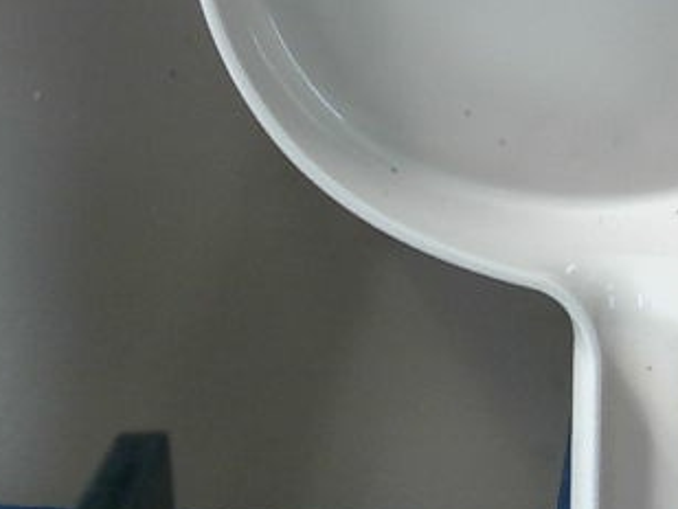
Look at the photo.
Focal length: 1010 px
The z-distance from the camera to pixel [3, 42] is 27 cm.
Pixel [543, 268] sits 24 cm from the camera.
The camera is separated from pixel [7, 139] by 27 cm.
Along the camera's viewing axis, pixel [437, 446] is 29 cm out.
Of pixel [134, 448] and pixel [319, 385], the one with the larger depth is pixel [319, 385].
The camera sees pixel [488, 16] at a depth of 27 cm.
